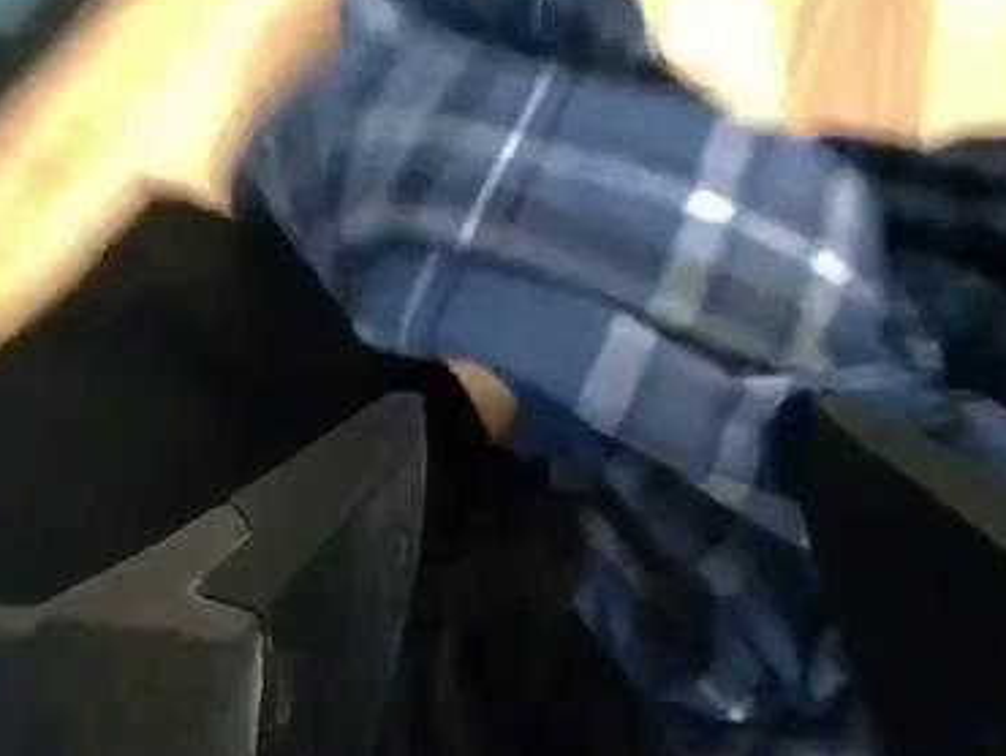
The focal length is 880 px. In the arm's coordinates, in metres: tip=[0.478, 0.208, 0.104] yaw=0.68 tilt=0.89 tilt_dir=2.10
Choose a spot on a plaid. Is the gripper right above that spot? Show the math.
Plaid: pixel (651, 278)
Spot straight below the gripper: (606, 429)
Error right in the image ≈ 0.003 m
Error up in the image ≈ 0.015 m
Image right, in the arm's axes = (cos(yaw), sin(yaw)) = (cos(0.68), sin(0.68)) = (0.778, 0.629)
Image up, in the arm's axes = (-sin(yaw), cos(yaw)) = (-0.629, 0.778)
Move = error right × image right + error up × image up = 0.003 × (0.778, 0.629) + 0.015 × (-0.629, 0.778) = (-0.007, 0.014) m
Target = tip + move = (0.478, 0.208) + (-0.007, 0.014) = (0.471, 0.222) m
Length of the move = √((-0.007)² + 0.014²) = 0.016 m
Lined up (within 0.02 m)? 0.016 < 0.02, so yes
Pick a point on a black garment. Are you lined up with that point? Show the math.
Black garment: pixel (110, 414)
Spot straight below the gripper: (606, 429)
Error right in the image ≈ -0.083 m
Error up in the image ≈ 0.029 m
Image right, in the arm's axes = (cos(yaw), sin(yaw)) = (cos(0.68), sin(0.68)) = (0.778, 0.629)
Image up, in the arm's axes = (-sin(yaw), cos(yaw)) = (-0.629, 0.778)
Move = error right × image right + error up × image up = -0.083 × (0.778, 0.629) + 0.029 × (-0.629, 0.778) = (-0.083, -0.030) m
Target = tip + move = (0.478, 0.208) + (-0.083, -0.030) = (0.395, 0.178) m
Length of the move = √((-0.083)² + (-0.030)²) = 0.088 m
Lined up (within 0.02 m)? 0.088 ≥ 0.02, so no
